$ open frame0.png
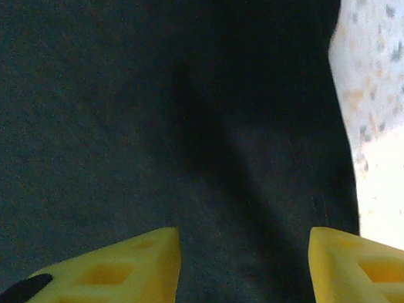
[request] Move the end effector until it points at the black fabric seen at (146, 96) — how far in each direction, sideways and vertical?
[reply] left by 38 mm, up by 32 mm
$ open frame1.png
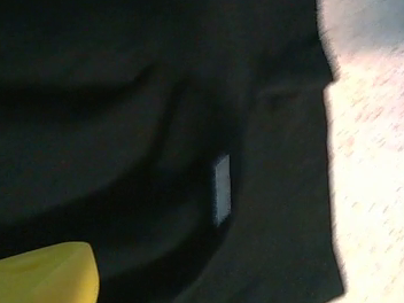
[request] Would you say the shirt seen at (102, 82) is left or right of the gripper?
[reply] left
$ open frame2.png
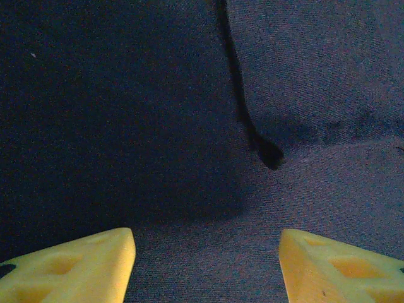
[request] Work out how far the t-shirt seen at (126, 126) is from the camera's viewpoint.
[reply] 91 mm
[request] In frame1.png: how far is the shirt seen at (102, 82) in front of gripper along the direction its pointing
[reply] 97 mm
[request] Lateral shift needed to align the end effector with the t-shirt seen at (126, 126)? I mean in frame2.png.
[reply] left by 29 mm
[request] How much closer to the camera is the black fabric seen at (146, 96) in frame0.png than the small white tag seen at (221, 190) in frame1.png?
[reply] 95 mm
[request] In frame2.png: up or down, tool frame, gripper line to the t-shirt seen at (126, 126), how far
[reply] up by 40 mm
